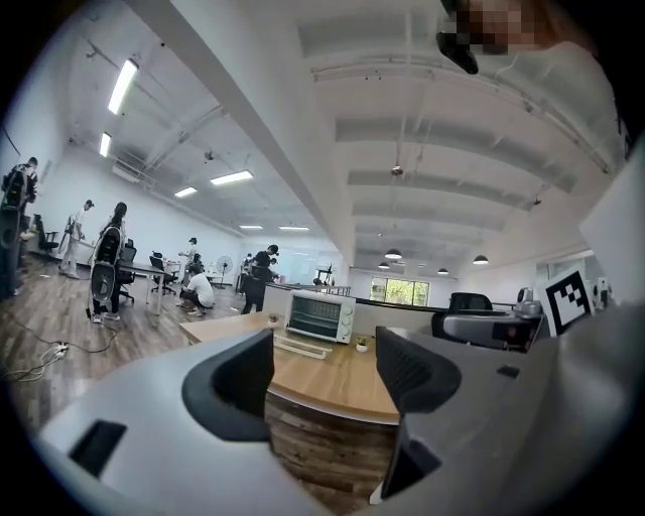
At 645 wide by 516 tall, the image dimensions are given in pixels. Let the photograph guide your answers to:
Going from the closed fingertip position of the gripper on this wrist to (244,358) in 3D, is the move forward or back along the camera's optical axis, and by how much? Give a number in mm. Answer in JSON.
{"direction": "back", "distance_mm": 55}

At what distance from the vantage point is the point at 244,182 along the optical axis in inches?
146.08

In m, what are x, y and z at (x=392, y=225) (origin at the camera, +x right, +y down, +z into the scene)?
(2.280, -1.036, 4.899)

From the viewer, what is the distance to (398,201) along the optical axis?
3.850 meters

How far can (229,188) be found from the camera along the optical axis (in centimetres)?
395.0

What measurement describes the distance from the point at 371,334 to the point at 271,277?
4.584ft

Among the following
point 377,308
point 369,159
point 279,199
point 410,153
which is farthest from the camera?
point 279,199

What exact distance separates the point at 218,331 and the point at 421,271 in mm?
6501

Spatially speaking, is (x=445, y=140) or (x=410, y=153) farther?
(x=410, y=153)

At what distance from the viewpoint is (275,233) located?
5836 millimetres

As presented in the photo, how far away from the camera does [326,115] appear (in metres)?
1.790

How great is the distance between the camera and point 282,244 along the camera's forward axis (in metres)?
5.678

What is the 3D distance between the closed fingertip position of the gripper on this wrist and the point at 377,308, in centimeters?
110.4

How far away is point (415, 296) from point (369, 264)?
2.194m

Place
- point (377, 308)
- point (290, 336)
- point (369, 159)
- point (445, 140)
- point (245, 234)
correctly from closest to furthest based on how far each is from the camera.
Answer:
point (290, 336) < point (377, 308) < point (445, 140) < point (369, 159) < point (245, 234)

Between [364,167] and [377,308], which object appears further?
[364,167]

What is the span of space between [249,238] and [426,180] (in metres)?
6.259

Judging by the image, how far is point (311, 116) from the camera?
4.753 ft

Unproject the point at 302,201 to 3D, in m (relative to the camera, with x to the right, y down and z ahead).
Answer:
(-0.315, -0.750, 2.010)

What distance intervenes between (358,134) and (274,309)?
9.492ft

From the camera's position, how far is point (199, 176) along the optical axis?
3.283 m

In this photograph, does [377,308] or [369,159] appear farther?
[369,159]

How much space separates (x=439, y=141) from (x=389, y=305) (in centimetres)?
272.5

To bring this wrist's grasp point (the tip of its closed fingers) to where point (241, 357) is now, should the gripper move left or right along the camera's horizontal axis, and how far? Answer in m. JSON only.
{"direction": "left", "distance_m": 0.044}

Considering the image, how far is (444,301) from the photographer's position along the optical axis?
498.3 centimetres

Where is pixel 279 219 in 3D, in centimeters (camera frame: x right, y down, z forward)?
(-175.4, -138.4, 556.4)

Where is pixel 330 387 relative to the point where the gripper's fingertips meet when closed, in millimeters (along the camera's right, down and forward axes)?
(6, 395, 310)
